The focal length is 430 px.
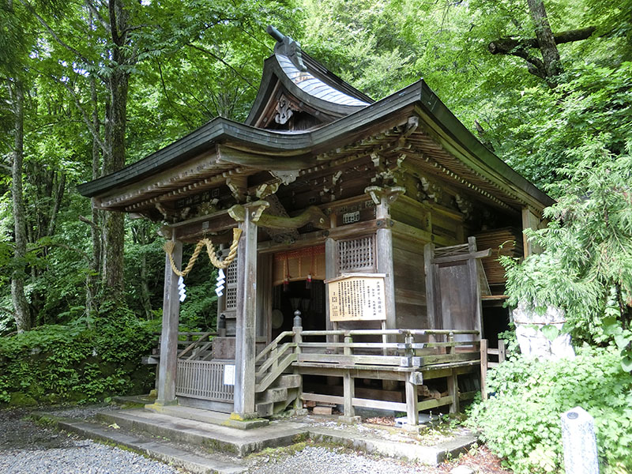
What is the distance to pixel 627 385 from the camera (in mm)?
4281

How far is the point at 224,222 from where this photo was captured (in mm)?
7090

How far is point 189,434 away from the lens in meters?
5.70

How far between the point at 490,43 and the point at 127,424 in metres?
14.9

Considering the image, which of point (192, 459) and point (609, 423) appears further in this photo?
point (192, 459)

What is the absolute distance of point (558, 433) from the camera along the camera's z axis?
14.4ft

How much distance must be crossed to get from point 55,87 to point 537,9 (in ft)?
51.7

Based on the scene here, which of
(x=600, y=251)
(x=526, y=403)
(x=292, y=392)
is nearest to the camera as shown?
(x=600, y=251)

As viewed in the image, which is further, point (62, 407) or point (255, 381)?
point (62, 407)

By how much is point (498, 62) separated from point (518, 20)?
4.90 feet

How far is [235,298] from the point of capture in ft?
31.3

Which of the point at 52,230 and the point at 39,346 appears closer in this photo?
the point at 39,346

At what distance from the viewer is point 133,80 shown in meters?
14.5

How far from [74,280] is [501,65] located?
1519cm

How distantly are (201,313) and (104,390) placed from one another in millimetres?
6529

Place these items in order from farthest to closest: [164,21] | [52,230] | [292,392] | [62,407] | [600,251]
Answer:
[52,230] → [164,21] → [62,407] → [292,392] → [600,251]

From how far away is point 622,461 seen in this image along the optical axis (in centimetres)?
385

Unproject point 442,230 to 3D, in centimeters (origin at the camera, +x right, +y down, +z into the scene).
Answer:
(266, -14, 904)

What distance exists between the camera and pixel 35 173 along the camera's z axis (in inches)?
692

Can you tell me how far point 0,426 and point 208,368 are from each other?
356 centimetres

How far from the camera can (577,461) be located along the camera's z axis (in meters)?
3.22

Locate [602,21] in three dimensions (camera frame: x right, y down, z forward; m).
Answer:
(8.18, -6.15, 12.21)

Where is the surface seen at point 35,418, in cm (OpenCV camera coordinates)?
(-490, 317, 748)
